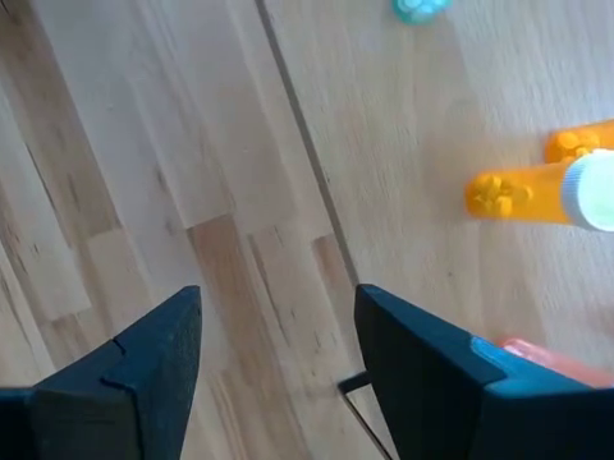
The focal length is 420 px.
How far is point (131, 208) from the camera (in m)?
0.315
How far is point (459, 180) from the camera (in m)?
0.191
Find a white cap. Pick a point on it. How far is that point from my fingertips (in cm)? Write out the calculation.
Where the fingertips would meet: at (286, 300), depth ≈ 10.9 cm
White cap: at (605, 176), depth ≈ 13.3 cm
Forward = object depth − fingertip depth = 13.3 − 10.9 = 2.4 cm
Right of the fingertips ≈ 10.6 cm
Down from the fingertips ≈ -3.6 cm
Total distance = √(forward² + right² + down²) = √(2.4² + 10.6² + (-3.6)²) = 11.4 cm
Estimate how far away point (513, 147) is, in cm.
19.1
